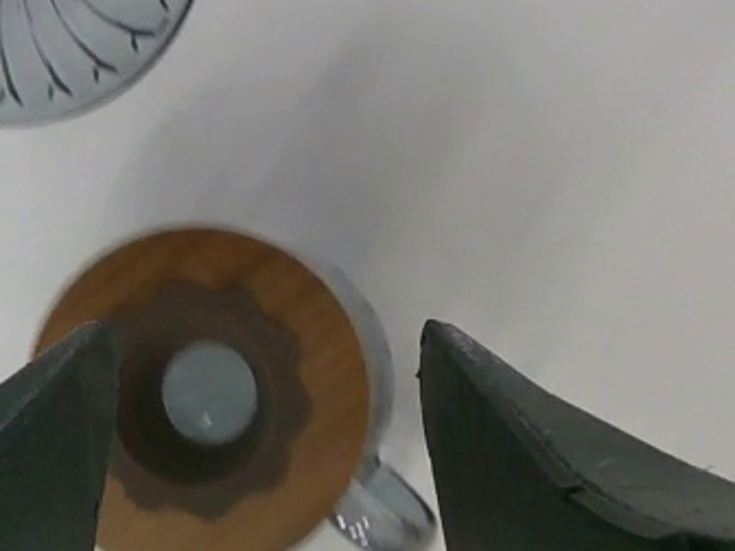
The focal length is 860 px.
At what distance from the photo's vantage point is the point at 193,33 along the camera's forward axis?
0.353 meters

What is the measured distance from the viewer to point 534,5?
1.136ft

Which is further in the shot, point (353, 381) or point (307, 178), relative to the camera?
point (307, 178)

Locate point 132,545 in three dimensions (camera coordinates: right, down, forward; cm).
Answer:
(-6.7, 7.6, 23.9)

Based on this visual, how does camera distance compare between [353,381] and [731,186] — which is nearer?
[353,381]

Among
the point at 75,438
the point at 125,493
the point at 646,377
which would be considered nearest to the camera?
the point at 75,438

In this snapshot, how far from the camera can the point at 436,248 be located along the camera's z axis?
0.343 metres

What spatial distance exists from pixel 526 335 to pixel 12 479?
0.885 feet

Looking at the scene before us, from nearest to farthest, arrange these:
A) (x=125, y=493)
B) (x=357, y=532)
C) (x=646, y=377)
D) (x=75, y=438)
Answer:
(x=75, y=438), (x=125, y=493), (x=357, y=532), (x=646, y=377)

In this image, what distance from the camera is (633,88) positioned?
13.49 inches

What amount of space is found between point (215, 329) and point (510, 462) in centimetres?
15.7

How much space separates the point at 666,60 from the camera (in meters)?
0.343

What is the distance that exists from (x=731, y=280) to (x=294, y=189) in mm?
170

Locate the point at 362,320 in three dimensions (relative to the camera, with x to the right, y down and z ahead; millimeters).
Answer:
(-3, 17, 341)

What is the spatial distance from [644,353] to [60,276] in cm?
23.5

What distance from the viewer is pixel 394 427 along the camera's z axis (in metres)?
0.340

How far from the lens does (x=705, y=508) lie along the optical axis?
3.02 inches

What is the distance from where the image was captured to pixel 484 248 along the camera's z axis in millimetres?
342

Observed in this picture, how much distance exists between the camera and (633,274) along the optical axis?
0.339 meters

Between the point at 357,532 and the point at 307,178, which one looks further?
the point at 307,178

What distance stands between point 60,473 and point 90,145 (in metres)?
0.269

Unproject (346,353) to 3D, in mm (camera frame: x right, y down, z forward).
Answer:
(-7, 21, 241)

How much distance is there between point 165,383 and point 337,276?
0.104 m
